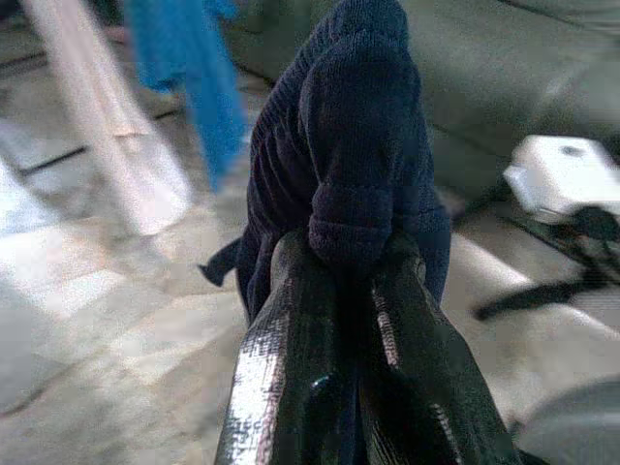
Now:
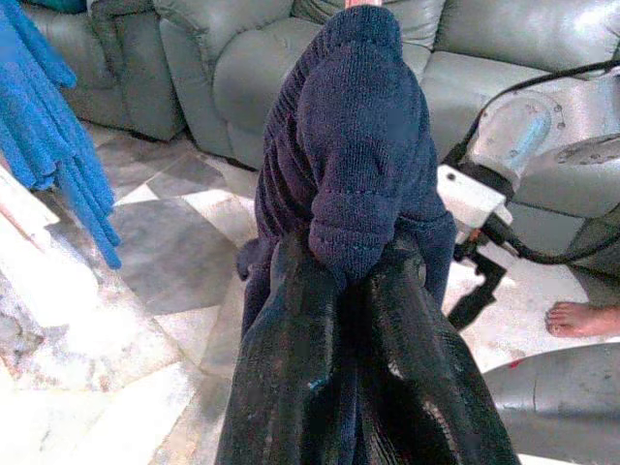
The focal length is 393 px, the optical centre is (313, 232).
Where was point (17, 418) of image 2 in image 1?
[97, 287]
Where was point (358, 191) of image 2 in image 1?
moved
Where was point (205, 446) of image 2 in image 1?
[226, 374]
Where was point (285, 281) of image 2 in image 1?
on the gripper
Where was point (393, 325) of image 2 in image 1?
on the gripper
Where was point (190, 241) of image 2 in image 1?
hidden
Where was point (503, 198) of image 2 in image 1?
moved
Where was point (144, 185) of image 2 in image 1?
hidden
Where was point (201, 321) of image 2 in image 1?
hidden
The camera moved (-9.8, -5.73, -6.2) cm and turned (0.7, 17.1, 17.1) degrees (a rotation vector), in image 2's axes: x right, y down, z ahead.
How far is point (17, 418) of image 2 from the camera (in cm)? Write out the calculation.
Same point in image 1: (97, 287)
Lens distortion: small
With the camera's turn undone = (97, 287) rotated by (-0.7, -17.1, -17.1) degrees = (-55, 403)
Parallax in x = -55 - 17 = -72 px
Pixels from centre = -55 - 313 = -368 px
Depth = (focal length · move right - pixels from centre · move ahead) / parallax = (393 · (-9.8) - (-368) · (-6.2)) / (-72) = (-3851.4 - 2281.6) / (-72) = -6133 / (-72) = 85.2 cm
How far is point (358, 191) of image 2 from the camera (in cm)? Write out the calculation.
Same point in image 1: it moved, so can't triangulate
Estimated depth ≈ 7.3 cm
